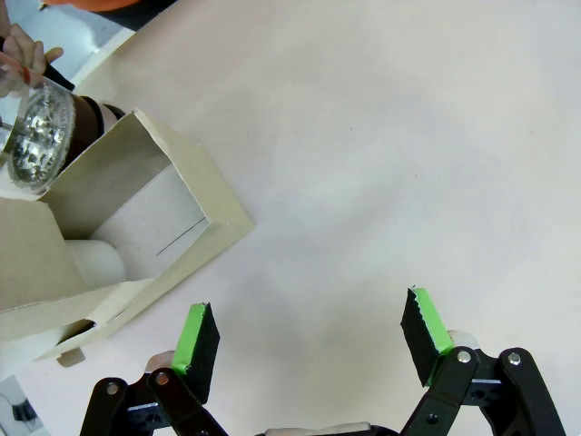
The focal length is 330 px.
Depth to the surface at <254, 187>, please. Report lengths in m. 0.248 metres
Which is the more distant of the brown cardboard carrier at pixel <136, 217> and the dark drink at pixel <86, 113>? The brown cardboard carrier
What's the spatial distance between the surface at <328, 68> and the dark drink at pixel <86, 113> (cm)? 19.4 centimetres
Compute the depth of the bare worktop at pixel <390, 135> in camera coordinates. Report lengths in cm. 23.4 centimetres
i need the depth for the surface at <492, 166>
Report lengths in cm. 22.0 centimetres
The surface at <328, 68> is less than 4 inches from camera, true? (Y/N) N
